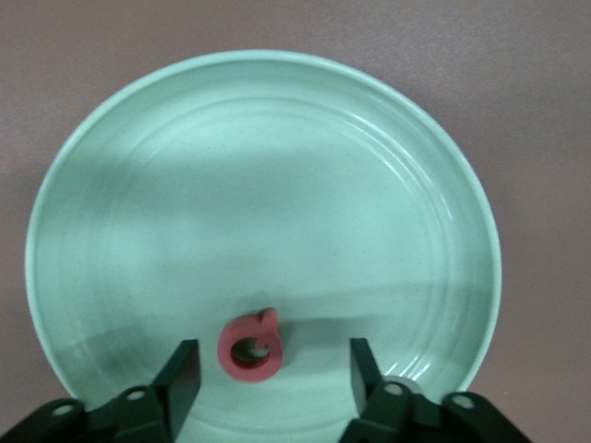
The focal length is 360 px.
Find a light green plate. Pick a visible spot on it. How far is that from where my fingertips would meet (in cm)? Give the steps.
Where the fingertips would meet: at (274, 353), depth ≈ 16.4 cm
Light green plate: at (277, 121), depth ≈ 15.1 cm
Ahead = object depth − fingertip depth = 15.1 − 16.4 = -1.3 cm
Right of the fingertips ≈ 0.2 cm
Down from the fingertips ≈ -10.3 cm
Straight-line distance = √(ahead² + right² + down²) = √((-1.3)² + 0.2² + (-10.3)²) = 10.4 cm
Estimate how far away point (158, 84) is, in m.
0.13
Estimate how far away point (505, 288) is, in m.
0.17
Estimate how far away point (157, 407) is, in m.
0.10
